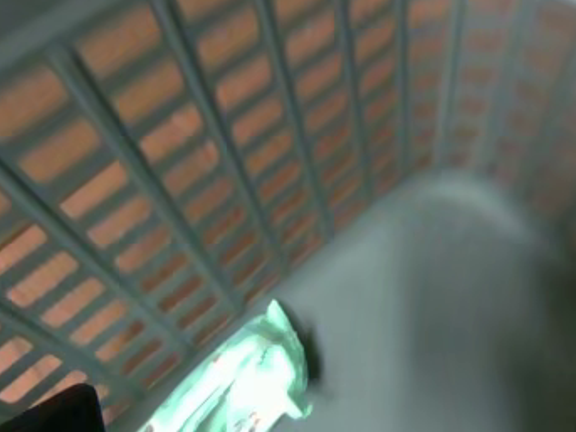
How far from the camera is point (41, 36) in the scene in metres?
0.172

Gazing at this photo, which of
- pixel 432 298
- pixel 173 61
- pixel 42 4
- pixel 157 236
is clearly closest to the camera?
pixel 42 4

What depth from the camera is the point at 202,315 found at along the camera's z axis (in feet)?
1.001

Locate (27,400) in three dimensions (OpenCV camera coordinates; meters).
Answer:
(-0.117, 0.084, 0.255)

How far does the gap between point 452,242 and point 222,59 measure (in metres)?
0.204

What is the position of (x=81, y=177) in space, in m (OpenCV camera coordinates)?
(-0.075, -0.014, 0.208)

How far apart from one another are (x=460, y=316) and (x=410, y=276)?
4.0 cm

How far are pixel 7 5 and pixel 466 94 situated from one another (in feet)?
0.802

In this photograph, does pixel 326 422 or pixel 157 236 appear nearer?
pixel 157 236

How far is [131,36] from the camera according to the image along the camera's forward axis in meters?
0.190

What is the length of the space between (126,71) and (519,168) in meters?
0.246

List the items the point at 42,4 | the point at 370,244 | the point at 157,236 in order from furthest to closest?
the point at 370,244, the point at 157,236, the point at 42,4

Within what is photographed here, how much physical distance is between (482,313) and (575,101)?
134 millimetres

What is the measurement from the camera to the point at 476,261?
1.123 ft

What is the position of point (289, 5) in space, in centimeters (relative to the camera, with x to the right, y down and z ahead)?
(0.1, -8.6, 22.6)

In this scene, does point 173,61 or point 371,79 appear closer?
point 173,61

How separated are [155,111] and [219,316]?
0.143 m

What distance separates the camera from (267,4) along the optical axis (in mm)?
219

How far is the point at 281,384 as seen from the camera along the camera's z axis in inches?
11.58

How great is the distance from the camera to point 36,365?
24.5 cm

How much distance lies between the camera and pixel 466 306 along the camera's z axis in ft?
1.073

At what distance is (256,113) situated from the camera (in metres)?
0.247

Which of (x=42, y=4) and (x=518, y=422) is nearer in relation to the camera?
(x=42, y=4)
